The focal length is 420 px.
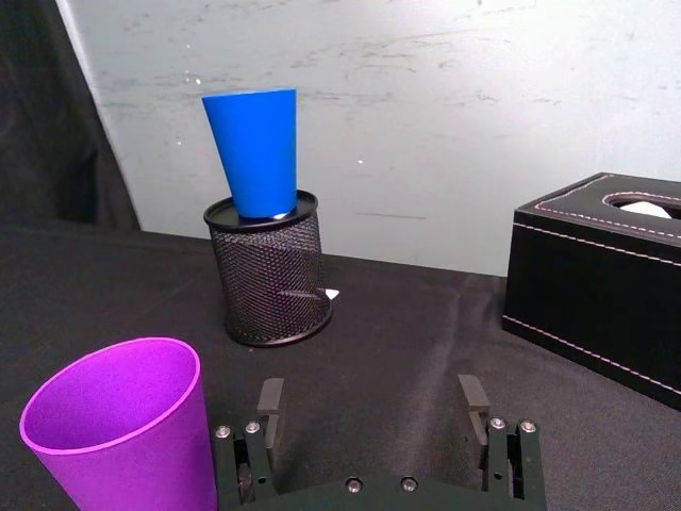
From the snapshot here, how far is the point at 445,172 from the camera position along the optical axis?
0.644 meters

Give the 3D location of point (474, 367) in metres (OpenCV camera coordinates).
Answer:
(0.090, 0.074, 0.279)

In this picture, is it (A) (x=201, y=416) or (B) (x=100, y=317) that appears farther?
(B) (x=100, y=317)

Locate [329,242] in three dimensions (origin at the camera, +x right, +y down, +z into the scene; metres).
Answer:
(-0.020, -0.027, 0.802)

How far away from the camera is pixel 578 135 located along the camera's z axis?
543 millimetres

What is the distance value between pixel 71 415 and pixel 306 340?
17.4 centimetres

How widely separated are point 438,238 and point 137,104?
2.241 ft

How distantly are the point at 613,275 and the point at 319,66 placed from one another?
56.1 cm

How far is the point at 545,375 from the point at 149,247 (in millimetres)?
463

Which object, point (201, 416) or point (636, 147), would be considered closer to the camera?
point (201, 416)

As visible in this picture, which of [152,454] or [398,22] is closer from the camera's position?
[152,454]

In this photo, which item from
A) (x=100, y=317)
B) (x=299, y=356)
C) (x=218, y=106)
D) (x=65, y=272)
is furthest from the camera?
(x=65, y=272)

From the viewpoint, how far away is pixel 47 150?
83.9 cm

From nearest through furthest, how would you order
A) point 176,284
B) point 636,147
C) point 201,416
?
point 201,416 < point 176,284 < point 636,147

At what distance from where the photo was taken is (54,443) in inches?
6.14

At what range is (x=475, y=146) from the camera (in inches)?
23.88

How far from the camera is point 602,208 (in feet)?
0.866

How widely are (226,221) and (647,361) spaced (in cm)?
27.5

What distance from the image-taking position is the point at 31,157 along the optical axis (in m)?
0.815

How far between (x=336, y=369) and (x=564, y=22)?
500 mm

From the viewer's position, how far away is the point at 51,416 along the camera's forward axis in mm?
161

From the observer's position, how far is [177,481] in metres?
0.147

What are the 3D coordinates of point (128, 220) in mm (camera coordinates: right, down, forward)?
(-514, -86, 1014)
